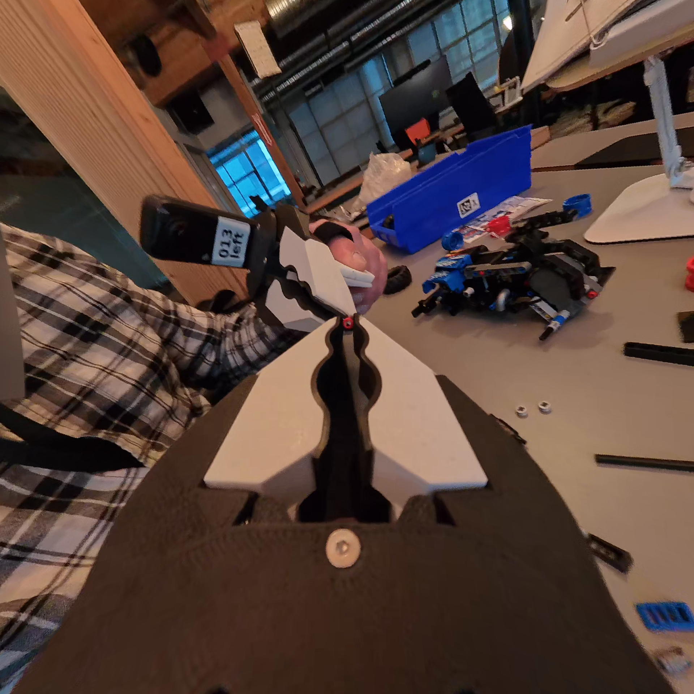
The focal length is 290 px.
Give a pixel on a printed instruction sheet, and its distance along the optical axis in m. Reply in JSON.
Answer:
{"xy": [521, 208], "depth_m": 0.508}

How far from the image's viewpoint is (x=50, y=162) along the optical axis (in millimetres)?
2347

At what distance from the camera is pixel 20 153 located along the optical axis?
2100 mm

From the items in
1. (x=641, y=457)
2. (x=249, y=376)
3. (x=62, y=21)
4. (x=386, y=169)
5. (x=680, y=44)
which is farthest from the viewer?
(x=386, y=169)

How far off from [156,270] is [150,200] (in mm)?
3620

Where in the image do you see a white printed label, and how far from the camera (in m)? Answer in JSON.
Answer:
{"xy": [230, 243], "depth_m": 0.248}

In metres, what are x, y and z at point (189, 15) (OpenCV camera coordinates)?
(-2.027, -4.256, 3.740)

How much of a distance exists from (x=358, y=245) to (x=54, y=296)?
27.9 cm

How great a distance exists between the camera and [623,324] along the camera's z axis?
0.767 feet

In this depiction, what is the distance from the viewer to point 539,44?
0.339m

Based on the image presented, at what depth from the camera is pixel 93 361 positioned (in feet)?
0.873

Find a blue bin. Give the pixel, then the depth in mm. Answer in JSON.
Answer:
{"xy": [450, 202], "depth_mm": 551}

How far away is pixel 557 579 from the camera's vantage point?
0.049 m

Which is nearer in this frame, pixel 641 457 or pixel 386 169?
pixel 641 457

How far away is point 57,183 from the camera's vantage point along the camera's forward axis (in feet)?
7.907

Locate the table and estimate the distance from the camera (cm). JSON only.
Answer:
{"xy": [488, 394], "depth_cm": 24.2}

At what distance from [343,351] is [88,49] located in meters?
0.784

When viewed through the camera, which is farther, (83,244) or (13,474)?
(83,244)

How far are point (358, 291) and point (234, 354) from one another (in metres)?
0.254

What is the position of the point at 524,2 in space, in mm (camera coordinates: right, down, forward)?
(495, -959, 811)

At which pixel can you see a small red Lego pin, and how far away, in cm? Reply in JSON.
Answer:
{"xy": [347, 323], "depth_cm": 13.7}

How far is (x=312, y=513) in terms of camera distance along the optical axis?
0.208 meters
